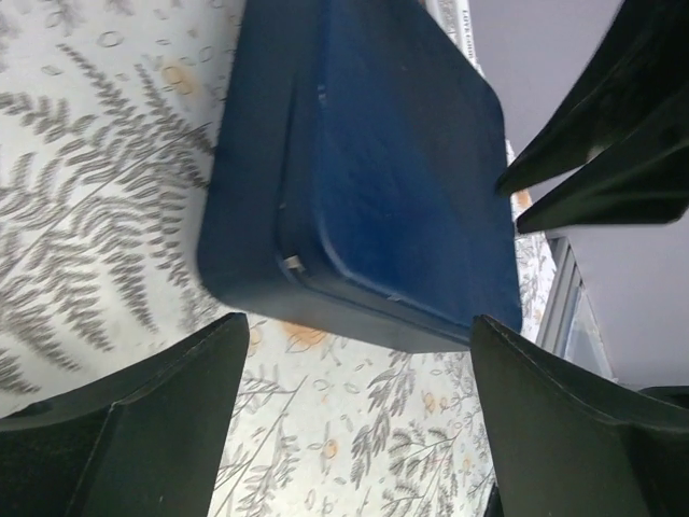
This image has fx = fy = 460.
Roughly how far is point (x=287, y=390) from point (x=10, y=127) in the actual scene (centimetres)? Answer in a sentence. That's roughly 15.3 cm.
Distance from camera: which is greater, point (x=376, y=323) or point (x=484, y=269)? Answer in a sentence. Point (x=484, y=269) is more distant.
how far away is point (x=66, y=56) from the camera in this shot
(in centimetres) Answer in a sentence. The camera is 17.6 cm from point (x=66, y=56).
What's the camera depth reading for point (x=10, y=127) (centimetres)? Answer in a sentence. I'd estimate 15.9 cm.
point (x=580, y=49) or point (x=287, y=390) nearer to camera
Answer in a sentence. The nearer one is point (x=287, y=390).
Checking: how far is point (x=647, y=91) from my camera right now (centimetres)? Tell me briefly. Close to 20.9 cm.
